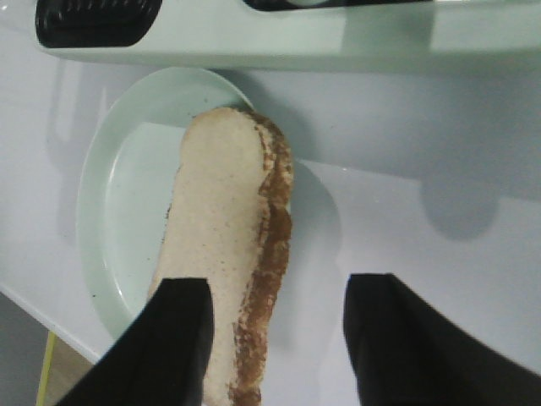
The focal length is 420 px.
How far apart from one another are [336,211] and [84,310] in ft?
0.785

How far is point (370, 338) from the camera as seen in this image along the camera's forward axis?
3.51 inches

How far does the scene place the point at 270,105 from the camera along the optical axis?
245 millimetres

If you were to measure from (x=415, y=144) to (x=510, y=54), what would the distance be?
7.3cm

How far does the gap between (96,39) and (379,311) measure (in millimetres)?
234

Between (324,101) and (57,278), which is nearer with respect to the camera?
(324,101)

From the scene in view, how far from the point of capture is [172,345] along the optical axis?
0.084 meters

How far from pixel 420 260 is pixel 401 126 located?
0.064 metres

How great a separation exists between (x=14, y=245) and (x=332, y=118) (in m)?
0.361

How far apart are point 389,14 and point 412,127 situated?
0.065 metres

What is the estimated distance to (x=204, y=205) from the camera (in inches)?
8.54

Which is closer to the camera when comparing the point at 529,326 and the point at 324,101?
the point at 529,326

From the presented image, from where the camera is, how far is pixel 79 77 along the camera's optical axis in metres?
0.375

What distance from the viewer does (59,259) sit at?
0.369m

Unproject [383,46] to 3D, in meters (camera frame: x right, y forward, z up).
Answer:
(0.040, 0.146, 0.051)

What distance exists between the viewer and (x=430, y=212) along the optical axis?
0.188m

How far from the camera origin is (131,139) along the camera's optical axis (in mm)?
309

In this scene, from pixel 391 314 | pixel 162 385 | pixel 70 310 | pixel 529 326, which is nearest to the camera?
pixel 162 385

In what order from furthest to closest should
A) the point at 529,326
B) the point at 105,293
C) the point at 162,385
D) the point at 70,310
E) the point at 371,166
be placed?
the point at 70,310 → the point at 105,293 → the point at 371,166 → the point at 529,326 → the point at 162,385

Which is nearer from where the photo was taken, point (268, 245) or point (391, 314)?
point (391, 314)

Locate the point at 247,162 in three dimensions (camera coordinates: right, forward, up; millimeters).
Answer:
(-10, 192, 14)

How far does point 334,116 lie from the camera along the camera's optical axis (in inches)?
8.69

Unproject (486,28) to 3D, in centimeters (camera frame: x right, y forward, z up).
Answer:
(6.6, 12.7, 5.0)
